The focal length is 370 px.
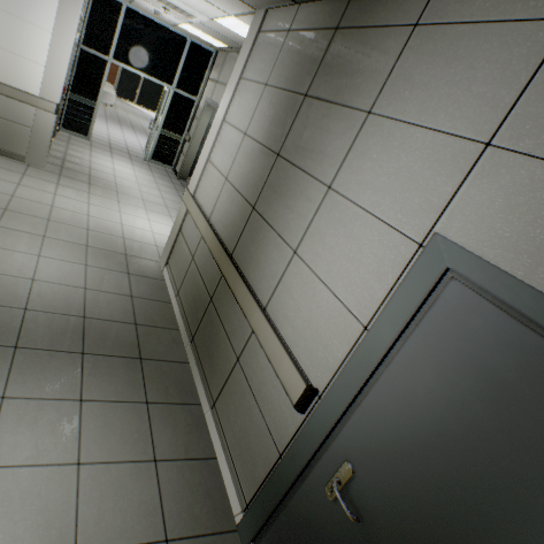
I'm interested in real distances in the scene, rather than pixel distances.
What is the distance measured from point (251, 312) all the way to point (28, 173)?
517 centimetres

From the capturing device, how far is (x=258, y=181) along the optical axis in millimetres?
3204

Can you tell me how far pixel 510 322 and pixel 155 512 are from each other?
2.20 m

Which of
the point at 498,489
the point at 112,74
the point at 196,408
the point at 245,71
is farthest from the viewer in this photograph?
the point at 112,74

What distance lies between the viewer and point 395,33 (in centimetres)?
218

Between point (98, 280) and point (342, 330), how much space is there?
3078mm

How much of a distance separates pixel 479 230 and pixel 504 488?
0.92m

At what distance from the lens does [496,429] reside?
137 cm

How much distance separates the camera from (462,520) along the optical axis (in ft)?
4.60

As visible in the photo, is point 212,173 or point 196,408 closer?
point 196,408

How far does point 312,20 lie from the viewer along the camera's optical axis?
2.99 metres

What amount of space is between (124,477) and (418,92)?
9.35 ft

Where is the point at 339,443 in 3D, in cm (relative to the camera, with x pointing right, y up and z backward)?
(33, -85, -191)

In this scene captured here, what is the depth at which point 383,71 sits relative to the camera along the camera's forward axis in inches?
86.3

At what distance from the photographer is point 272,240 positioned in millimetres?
2824

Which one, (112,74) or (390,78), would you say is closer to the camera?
(390,78)

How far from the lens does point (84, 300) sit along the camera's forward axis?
361 centimetres

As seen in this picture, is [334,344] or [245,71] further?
[245,71]

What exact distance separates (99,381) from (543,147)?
121 inches

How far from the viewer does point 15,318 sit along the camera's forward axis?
299cm

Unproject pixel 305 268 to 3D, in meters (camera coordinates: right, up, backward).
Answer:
(0.21, 0.03, -2.43)

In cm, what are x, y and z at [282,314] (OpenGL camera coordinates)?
(6, -29, -253)

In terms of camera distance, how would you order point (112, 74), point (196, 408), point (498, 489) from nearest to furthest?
1. point (498, 489)
2. point (196, 408)
3. point (112, 74)
